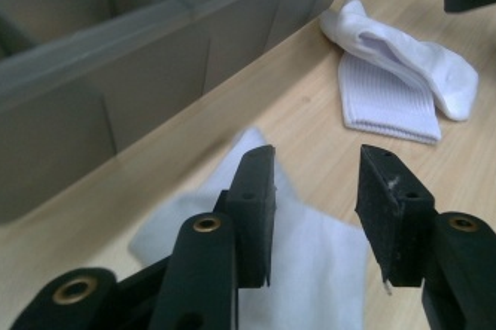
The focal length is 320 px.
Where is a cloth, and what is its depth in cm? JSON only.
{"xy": [423, 76], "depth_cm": 23.2}
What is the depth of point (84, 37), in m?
0.096
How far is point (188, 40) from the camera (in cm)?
14.2
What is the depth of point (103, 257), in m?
0.138
